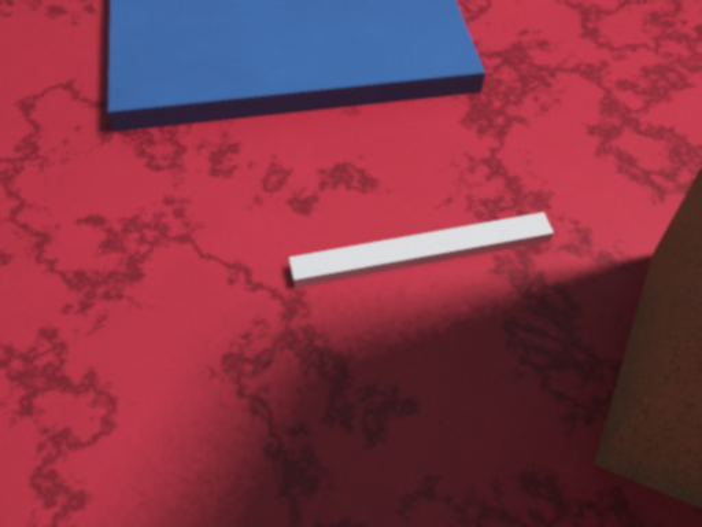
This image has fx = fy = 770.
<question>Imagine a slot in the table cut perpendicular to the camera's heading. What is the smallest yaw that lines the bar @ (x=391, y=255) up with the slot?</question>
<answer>13 degrees</answer>
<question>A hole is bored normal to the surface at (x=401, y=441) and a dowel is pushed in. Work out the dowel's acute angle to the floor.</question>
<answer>90 degrees</answer>
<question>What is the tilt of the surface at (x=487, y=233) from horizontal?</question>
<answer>0 degrees</answer>
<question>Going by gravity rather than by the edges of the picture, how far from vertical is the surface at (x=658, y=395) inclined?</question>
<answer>0 degrees</answer>
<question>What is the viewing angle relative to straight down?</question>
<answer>36 degrees</answer>
